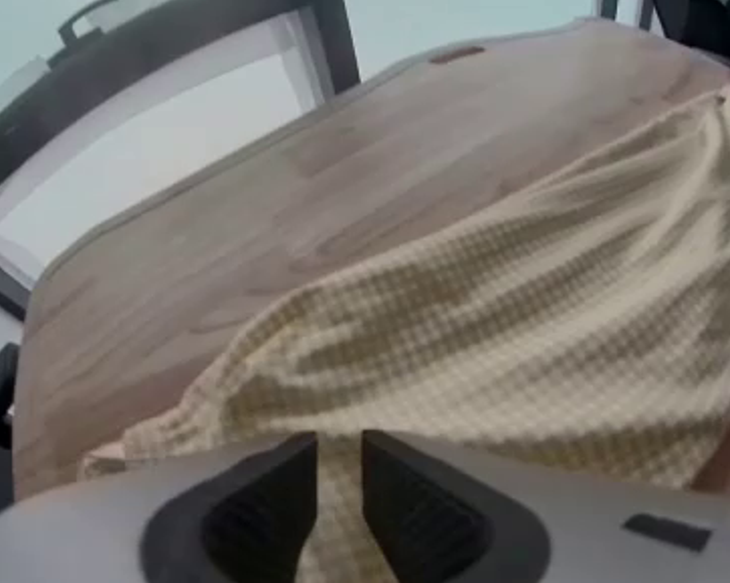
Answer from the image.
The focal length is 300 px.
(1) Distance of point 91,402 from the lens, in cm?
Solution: 16.5 cm.
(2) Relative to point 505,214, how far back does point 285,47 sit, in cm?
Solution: 35.9 cm.
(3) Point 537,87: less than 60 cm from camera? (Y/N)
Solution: Y.
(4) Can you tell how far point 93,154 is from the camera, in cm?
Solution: 44.4 cm.
